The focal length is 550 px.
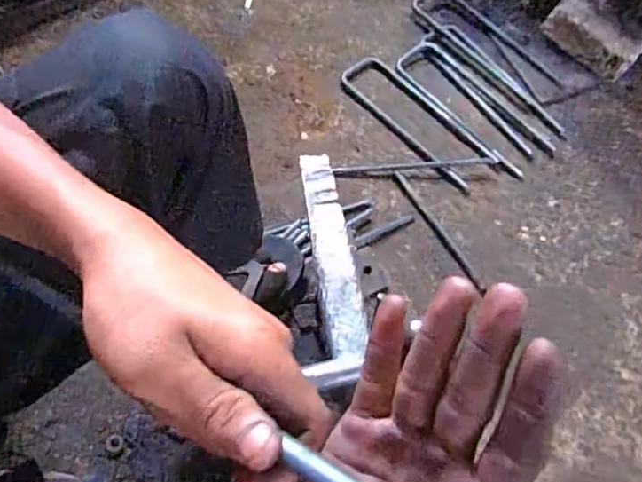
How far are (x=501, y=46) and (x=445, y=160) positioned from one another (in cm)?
35.4

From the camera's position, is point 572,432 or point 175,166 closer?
point 175,166

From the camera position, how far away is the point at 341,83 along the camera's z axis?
1156 millimetres

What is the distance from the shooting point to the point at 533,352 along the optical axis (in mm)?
194

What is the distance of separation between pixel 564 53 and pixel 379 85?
0.41 metres

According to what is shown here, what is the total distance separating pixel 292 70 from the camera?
3.858ft

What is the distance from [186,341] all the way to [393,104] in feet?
3.29

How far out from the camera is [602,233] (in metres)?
1.03

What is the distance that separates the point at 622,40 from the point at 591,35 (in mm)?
68

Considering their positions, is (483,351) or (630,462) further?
(630,462)

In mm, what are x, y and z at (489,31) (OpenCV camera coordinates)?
(382, -476, 1236)

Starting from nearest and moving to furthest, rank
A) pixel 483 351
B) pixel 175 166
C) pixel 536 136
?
pixel 483 351 → pixel 175 166 → pixel 536 136

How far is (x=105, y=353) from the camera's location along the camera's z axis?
0.708 ft

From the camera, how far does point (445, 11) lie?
4.134ft

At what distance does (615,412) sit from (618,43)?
74.7 centimetres

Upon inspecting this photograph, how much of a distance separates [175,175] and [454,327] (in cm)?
22.8

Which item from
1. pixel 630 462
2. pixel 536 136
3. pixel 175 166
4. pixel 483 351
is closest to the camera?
pixel 483 351

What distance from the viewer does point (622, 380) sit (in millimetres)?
904

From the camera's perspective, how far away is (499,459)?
207 millimetres

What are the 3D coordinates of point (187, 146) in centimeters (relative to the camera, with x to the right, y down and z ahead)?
(-8.8, -6.3, 35.9)

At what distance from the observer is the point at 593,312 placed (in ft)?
3.16

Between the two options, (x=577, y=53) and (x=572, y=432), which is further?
(x=577, y=53)

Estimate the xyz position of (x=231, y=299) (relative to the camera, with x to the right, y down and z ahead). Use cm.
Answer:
(-3.9, 2.6, 23.9)
